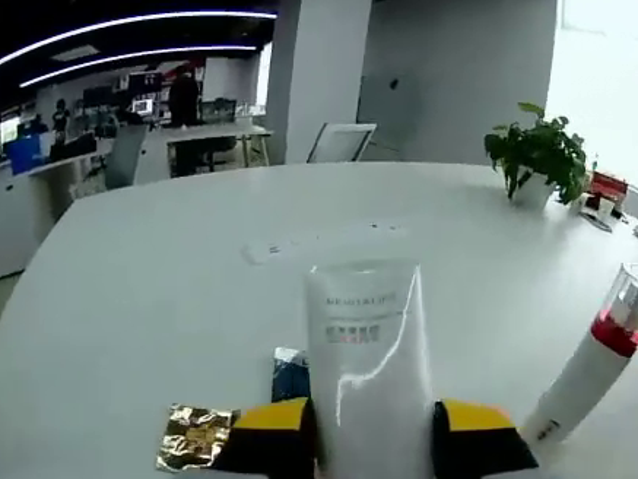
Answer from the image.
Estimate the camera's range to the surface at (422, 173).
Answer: 1.100 metres
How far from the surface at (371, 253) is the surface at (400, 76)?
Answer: 3.208 metres
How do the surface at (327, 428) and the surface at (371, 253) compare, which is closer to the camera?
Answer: The surface at (327, 428)
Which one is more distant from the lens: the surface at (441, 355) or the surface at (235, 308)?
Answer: The surface at (235, 308)
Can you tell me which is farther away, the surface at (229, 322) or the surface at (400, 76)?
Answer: The surface at (400, 76)
